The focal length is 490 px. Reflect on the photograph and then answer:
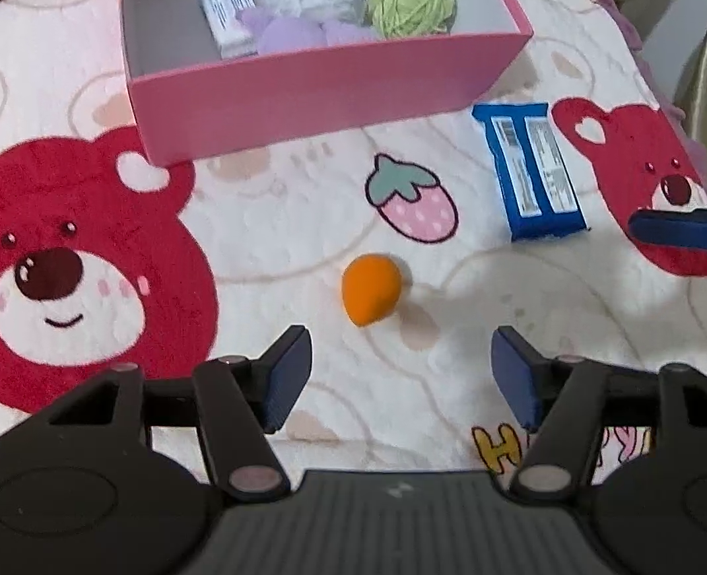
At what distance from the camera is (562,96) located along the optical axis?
0.45 metres

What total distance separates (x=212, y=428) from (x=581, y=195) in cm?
42.4

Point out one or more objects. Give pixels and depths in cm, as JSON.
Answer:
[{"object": "orange sponge", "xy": [370, 297], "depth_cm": 32.3}, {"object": "pink box", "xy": [319, 104], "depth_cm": 33.0}, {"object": "blanket", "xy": [61, 375], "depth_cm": 28.5}, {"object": "packet", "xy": [534, 170], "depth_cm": 39.9}]

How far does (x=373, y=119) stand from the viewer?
381mm

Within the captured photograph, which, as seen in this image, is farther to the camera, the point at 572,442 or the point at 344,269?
the point at 344,269

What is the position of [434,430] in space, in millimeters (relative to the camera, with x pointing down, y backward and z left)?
(101, -333, -54)

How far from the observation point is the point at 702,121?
0.64 metres

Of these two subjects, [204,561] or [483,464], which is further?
[483,464]

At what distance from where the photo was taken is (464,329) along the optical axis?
0.36 m

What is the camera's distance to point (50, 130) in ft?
1.05

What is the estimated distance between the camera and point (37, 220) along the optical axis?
12.02 inches

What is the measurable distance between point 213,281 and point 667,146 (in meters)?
0.49

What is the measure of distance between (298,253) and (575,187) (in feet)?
0.86

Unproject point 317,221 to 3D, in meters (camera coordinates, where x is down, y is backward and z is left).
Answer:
(-0.048, -0.360, 0.026)

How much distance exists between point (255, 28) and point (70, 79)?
0.17 m

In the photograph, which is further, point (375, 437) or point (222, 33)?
point (222, 33)

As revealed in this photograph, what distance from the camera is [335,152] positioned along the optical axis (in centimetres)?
37.8

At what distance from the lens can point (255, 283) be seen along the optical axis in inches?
13.29
